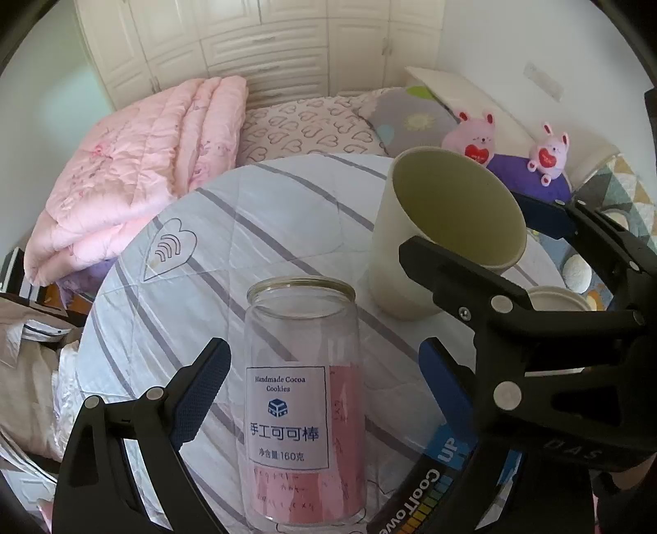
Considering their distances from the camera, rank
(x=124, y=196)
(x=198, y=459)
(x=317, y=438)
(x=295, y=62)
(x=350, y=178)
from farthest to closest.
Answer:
(x=295, y=62) > (x=124, y=196) > (x=350, y=178) > (x=198, y=459) > (x=317, y=438)

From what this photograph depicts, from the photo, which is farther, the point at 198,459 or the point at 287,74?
the point at 287,74

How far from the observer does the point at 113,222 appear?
0.52 m

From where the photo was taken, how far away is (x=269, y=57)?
115.6 cm

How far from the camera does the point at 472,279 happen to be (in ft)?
0.23

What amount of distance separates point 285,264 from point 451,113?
1.10 m

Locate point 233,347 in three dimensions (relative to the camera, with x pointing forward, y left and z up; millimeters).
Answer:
(173, 66, -57)

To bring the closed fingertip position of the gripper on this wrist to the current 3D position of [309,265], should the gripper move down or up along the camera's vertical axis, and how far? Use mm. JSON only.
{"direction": "up", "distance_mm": 38}

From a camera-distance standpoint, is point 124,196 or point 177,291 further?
point 124,196

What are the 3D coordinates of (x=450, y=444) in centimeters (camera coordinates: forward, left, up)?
(10.5, -7.3, -9.9)

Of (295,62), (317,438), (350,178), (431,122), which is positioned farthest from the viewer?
(295,62)

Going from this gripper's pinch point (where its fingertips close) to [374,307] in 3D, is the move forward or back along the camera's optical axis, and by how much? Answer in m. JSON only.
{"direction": "forward", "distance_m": 0.055}

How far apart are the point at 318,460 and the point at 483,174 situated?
0.554 feet

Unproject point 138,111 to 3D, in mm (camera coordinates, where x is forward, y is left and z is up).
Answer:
(753, 849, 727)

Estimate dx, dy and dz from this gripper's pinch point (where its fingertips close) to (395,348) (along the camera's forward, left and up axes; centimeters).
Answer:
(4.0, -5.2, -2.1)

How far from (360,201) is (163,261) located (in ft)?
0.65

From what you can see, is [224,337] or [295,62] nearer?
[224,337]

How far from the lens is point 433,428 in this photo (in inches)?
5.57

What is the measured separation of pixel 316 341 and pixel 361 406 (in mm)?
45

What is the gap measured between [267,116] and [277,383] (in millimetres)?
1308

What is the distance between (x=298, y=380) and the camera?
0.11 m

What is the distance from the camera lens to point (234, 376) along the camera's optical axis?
0.16 m

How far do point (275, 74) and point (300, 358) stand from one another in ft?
5.87

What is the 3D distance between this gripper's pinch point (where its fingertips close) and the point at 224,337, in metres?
0.09

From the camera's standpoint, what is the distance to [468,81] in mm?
1011

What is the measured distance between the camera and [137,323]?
0.588 feet

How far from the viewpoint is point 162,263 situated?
8.07 inches
